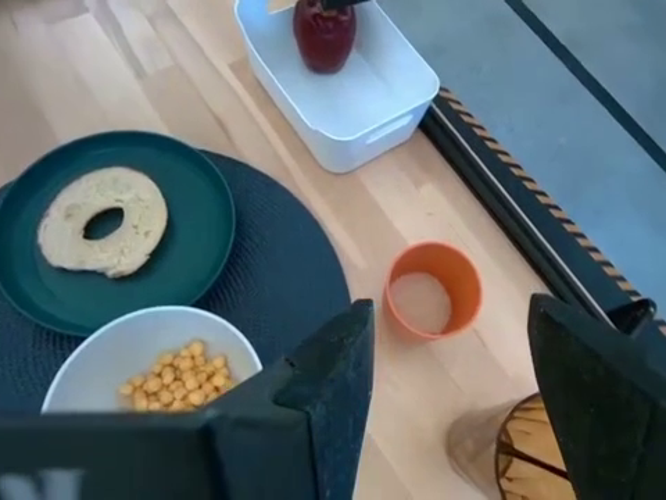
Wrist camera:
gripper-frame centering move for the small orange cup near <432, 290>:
right: 2 cm, then down: 14 cm
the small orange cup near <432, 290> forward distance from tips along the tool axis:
30 cm
